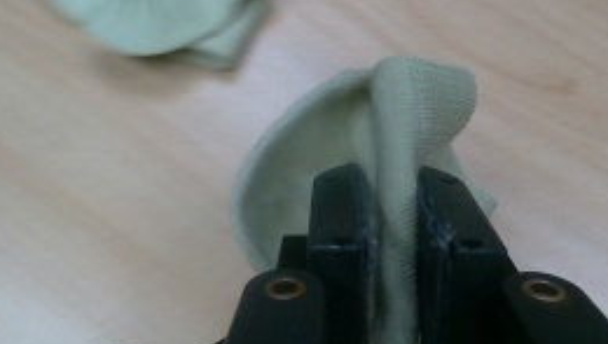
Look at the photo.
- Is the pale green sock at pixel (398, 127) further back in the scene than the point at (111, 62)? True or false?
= false
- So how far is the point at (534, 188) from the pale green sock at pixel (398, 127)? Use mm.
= 103
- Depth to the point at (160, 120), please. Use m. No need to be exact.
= 0.18
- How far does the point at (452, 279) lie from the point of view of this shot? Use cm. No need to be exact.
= 7
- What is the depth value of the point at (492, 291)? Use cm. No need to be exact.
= 7
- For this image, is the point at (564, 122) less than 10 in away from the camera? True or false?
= true
